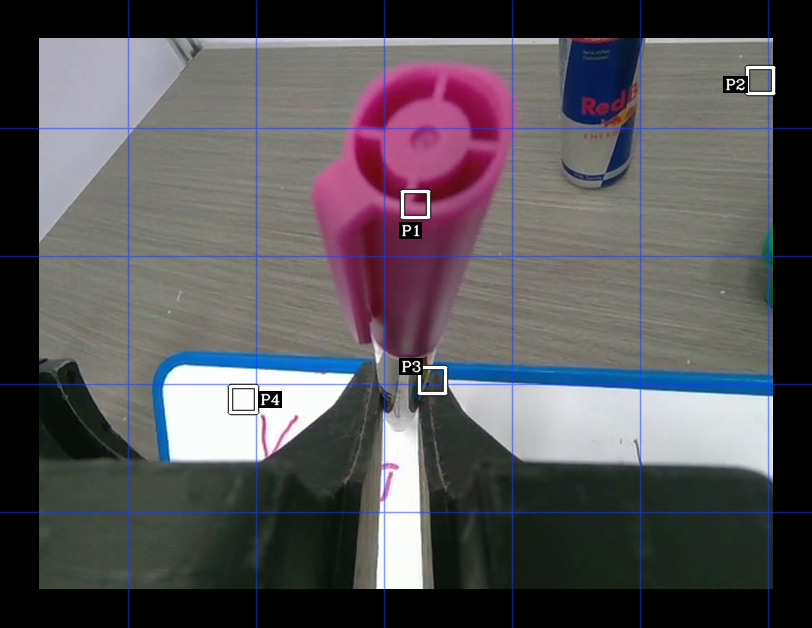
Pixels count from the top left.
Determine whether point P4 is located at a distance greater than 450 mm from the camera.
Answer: no
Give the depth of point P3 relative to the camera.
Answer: 130 mm
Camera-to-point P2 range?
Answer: 415 mm
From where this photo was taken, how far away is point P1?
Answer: 46 mm
